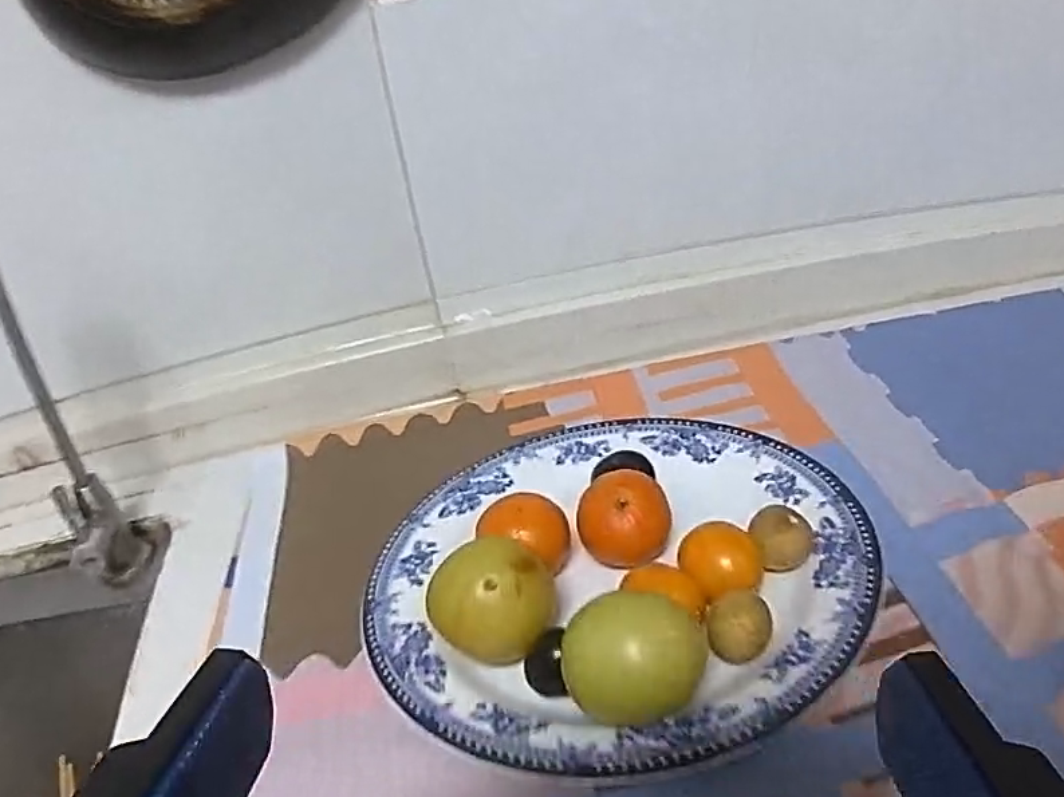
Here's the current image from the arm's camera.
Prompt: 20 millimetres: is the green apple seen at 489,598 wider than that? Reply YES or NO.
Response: YES

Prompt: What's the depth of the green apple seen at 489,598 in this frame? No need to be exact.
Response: 292 millimetres

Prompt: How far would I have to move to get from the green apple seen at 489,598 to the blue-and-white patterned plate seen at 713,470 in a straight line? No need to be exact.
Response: 147 millimetres

